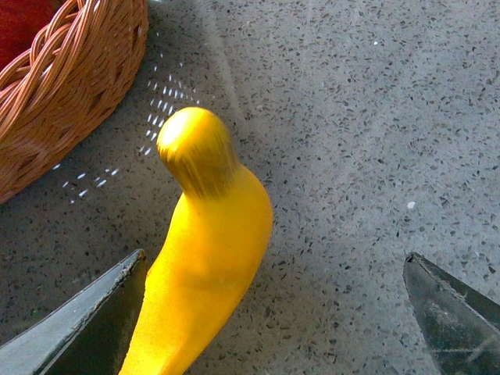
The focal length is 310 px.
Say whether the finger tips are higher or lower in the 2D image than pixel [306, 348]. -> Higher.
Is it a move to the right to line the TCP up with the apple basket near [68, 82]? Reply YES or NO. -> NO.
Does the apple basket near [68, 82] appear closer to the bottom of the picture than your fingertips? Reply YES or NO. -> NO.
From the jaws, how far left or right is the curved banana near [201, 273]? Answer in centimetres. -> Left by 2.4 centimetres.
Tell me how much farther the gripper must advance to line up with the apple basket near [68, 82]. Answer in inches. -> 2.0 inches.
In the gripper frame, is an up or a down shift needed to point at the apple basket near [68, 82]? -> Up.
